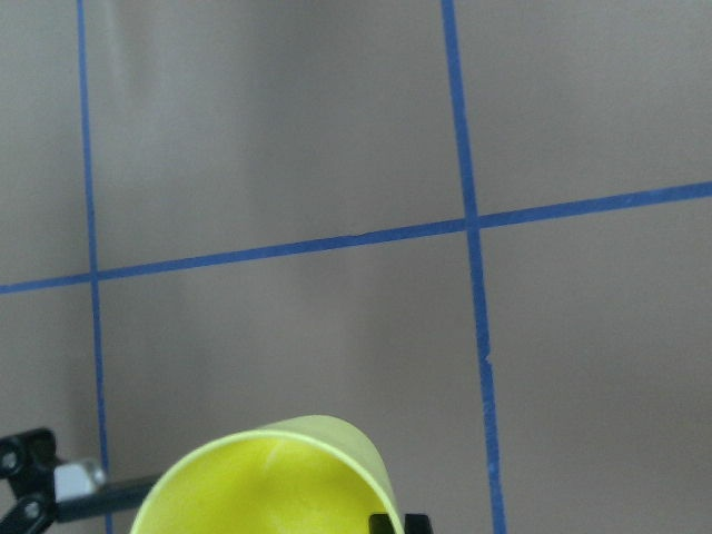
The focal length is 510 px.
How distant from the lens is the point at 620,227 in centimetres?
36.1

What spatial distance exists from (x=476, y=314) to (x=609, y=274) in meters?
0.10

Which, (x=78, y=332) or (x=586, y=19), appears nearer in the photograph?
(x=586, y=19)

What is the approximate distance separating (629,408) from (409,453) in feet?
0.54

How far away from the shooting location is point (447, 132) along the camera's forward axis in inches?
16.04

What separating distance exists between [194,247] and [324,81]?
199 millimetres

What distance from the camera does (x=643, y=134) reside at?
357 mm

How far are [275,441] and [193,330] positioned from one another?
0.33 metres

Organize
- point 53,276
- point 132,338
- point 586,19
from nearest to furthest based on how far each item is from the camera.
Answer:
point 586,19 < point 132,338 < point 53,276

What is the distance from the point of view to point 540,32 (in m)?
0.38

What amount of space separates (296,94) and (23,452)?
342 mm

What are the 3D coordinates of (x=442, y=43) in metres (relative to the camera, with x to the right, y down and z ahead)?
(0.069, -0.177, 0.410)

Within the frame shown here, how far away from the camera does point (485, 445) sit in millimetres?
392

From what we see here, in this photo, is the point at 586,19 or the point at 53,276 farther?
the point at 53,276

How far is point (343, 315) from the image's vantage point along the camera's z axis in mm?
438

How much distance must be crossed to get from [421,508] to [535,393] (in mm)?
132

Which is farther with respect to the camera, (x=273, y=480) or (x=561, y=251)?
(x=561, y=251)

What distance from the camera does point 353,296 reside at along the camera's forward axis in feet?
1.43

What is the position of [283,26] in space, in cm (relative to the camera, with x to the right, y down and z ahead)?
(-6.6, -21.7, 46.5)

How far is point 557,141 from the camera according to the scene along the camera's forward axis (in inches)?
14.85

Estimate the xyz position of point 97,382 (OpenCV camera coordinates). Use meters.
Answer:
(-0.273, 0.123, 0.540)

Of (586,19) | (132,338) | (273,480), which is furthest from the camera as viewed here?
(132,338)

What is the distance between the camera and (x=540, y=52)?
1.256 feet
